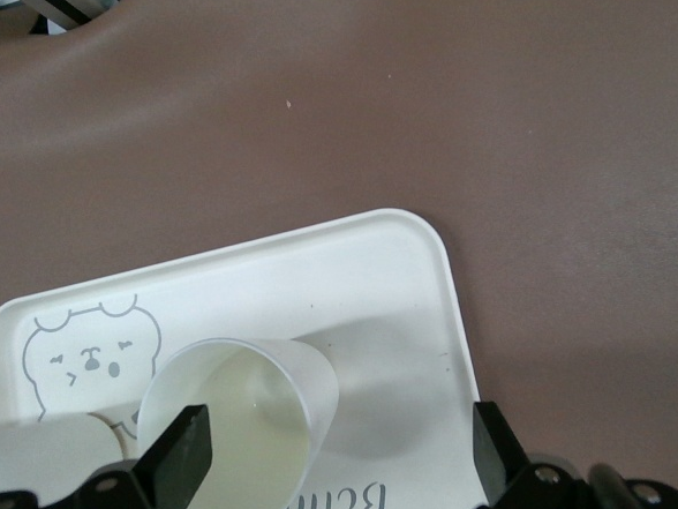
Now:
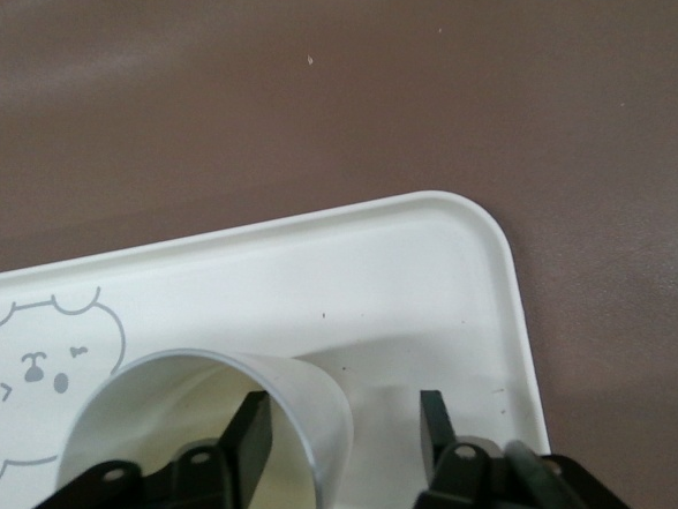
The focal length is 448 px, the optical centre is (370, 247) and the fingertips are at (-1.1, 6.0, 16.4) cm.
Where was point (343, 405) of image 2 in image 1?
[330, 371]
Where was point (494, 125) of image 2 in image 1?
[433, 152]
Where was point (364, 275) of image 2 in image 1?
[340, 274]
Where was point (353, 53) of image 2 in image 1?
[322, 97]
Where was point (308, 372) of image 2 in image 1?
[303, 349]
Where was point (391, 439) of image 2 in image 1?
[367, 393]
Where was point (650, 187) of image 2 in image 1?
[551, 195]
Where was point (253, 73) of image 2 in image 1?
[244, 117]
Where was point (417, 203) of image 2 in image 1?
[376, 218]
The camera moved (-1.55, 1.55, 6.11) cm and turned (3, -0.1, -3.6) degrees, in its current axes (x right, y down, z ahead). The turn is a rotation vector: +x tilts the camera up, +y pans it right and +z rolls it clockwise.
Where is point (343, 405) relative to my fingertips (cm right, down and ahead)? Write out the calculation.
Match in image 1: (330, 371)
Lens distortion: small
Corrected for the turn = (330, 371) rotated by (-3, 0.1, 3.6) degrees = (322, 394)
Disparity in x = 322 - 343 = -21 px
Pixels from centre = 322 - 370 = -48 px
Depth = (focal length · move right - pixels from centre · move ahead) / disparity = (448 · (-1.55) - (-48) · 6.11) / (-21) = (-694.4 - (-293.28)) / (-21) = -401.12 / (-21) = 19.1 cm
Right of the camera = (x - centre x) · depth / focal length = (343 - 370) · 19.1 / 448 = -1.2 cm
Down from the camera = (y - centre y) · depth / focal length = (405 - 247) · 19.1 / 448 = 6.7 cm
From the fingertips = (right, down, depth) - fingertips = (-1.2, 6.7, 19.1) - (-1.1, 6.0, 16.4) = (-0.1, 0.7, 2.7) cm
Between the fingers? no
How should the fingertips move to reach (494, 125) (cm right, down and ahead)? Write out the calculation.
Match in image 1: (433, 152)
Lens distortion: small
Corrected for the turn = (433, 152) rotated by (-3, 0.1, 3.6) degrees = (438, 180)
Disparity in x = 438 - 494 = -56 px
Pixels from centre = 438 - 370 = 68 px
Depth = (focal length · move right - pixels from centre · move ahead) / disparity = (448 · (-1.55) - 68 · 6.11) / (-56) = (-694.4 - 415.48) / (-56) = -1109.88 / (-56) = 19.8 cm
Right of the camera = (x - centre x) · depth / focal length = (494 - 370) · 19.8 / 448 = 5.5 cm
Down from the camera = (y - centre y) · depth / focal length = (125 - 247) · 19.8 / 448 = -5.4 cm
From the fingertips = (right, down, depth) - fingertips = (5.5, -5.4, 19.8) - (-1.1, 6.0, 16.4) = (6.6, -11.4, 3.4) cm
Between the fingers? no
